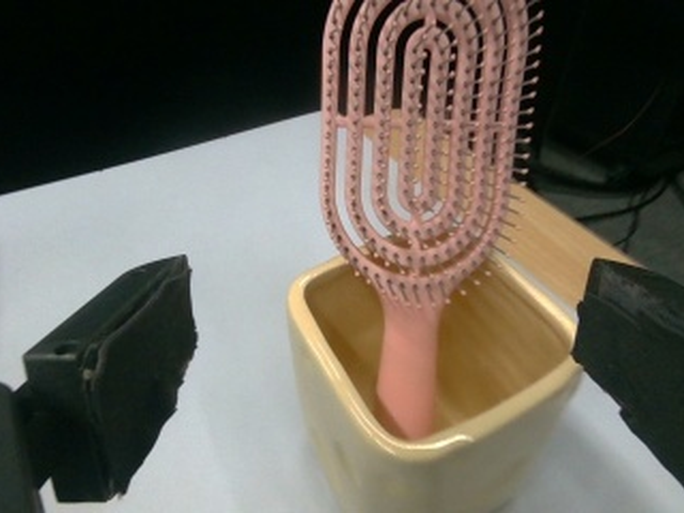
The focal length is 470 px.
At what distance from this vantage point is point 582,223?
1301mm

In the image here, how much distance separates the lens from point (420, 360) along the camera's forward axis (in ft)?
0.577

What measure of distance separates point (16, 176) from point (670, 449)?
656 mm

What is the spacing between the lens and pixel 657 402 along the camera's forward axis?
2.90 inches

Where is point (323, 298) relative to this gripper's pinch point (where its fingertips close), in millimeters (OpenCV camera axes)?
(-14, 9, 64)

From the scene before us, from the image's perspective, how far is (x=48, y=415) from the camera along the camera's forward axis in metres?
0.061

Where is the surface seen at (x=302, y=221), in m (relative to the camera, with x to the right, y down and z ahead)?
(-0.032, -0.028, 0.374)

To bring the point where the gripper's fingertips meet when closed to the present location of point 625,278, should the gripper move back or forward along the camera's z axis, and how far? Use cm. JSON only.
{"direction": "back", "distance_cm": 3.3}

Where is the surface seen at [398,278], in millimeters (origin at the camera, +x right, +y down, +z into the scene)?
(20, 8, 164)

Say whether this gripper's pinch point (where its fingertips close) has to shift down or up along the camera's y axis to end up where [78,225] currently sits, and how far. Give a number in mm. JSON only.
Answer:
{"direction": "up", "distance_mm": 32}

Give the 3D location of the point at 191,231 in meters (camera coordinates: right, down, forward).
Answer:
(-0.120, -0.020, 0.368)

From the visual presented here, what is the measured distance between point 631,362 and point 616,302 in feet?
0.034

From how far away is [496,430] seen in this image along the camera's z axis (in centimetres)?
12.7

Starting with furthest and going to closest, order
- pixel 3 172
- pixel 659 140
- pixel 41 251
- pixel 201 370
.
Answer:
pixel 659 140, pixel 3 172, pixel 41 251, pixel 201 370

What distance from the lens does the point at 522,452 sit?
155 millimetres

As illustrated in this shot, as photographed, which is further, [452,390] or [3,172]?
[3,172]

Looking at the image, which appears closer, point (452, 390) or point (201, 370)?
point (452, 390)

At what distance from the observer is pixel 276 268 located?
13.17 inches

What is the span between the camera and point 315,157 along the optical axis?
0.443 metres

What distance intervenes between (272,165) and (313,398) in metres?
0.304

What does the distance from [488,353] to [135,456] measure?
0.513 ft

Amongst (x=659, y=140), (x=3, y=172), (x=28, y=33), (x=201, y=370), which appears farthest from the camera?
(x=659, y=140)

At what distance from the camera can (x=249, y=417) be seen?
25.0 cm

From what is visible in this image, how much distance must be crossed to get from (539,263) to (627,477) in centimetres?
15.4

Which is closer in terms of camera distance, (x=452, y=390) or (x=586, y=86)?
(x=452, y=390)

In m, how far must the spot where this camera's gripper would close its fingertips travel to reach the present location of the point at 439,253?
0.054

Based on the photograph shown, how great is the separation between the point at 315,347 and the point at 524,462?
0.089 metres
